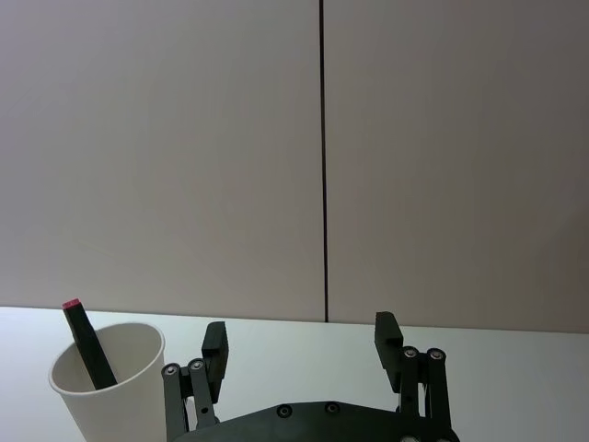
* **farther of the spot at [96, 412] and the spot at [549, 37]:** spot at [549, 37]
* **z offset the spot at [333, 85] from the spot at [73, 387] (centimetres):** 8.3
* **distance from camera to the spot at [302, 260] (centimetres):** 46.8
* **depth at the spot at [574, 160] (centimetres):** 36.6
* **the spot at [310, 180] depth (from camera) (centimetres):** 42.4
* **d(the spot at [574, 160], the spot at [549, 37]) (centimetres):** 12.5
